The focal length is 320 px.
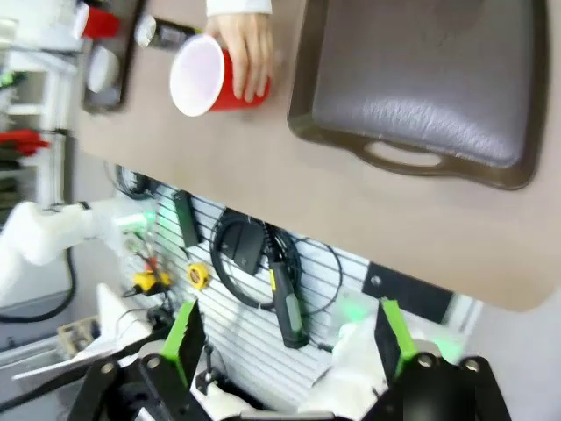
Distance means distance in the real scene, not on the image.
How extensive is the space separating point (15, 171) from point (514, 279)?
4.40 m

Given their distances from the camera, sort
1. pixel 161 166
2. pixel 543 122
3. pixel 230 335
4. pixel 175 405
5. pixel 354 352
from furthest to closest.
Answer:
pixel 230 335, pixel 161 166, pixel 354 352, pixel 543 122, pixel 175 405

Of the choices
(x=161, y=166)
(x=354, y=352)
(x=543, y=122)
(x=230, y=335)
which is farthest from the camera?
(x=230, y=335)

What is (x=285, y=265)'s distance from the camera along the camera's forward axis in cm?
59.1

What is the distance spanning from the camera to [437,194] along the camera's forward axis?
1.026 feet

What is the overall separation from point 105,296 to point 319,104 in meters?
1.11

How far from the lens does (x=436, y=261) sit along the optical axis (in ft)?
1.06

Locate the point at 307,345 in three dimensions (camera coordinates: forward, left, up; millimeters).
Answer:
(624, -47, -265)

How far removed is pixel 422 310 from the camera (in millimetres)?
465

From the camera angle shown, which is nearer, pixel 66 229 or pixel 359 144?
pixel 359 144

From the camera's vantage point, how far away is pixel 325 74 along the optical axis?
36.4cm

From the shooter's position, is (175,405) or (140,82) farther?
(140,82)

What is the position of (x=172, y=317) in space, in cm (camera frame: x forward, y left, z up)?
(84.8, 32.4, -28.6)

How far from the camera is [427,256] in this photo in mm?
329

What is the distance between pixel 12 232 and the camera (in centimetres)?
59.7

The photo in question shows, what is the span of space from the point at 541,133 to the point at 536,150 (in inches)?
0.66

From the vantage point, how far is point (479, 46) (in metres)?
0.25

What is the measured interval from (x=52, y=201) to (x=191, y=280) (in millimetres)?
3887

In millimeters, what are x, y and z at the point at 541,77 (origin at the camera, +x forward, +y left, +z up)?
(212, -246, 134)

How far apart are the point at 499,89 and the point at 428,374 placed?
11.73 inches

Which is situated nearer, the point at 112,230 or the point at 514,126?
the point at 514,126

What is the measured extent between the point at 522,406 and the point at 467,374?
1421 millimetres

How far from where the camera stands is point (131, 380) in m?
0.09
